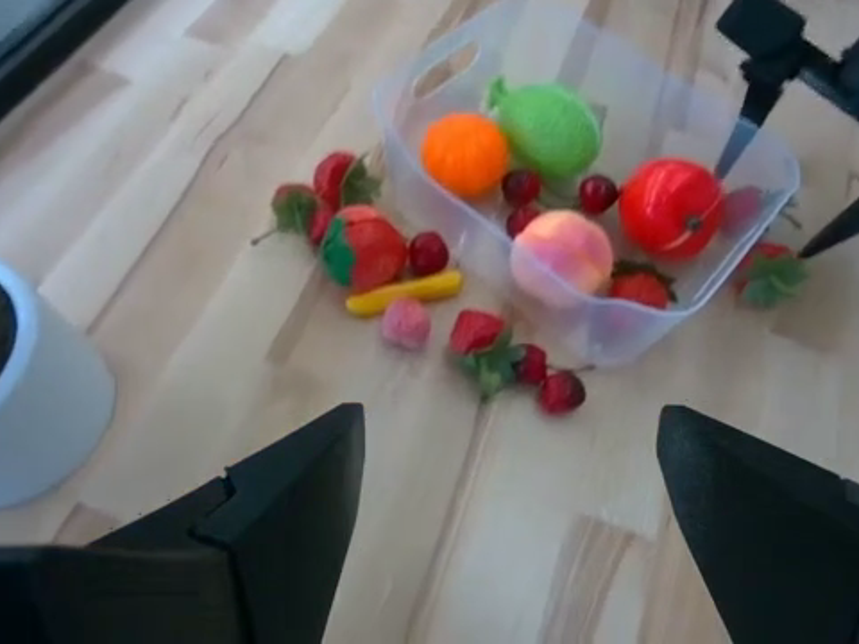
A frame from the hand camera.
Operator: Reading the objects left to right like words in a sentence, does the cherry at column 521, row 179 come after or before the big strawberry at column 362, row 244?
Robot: after
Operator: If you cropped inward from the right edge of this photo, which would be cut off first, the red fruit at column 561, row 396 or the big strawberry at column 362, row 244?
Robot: the red fruit
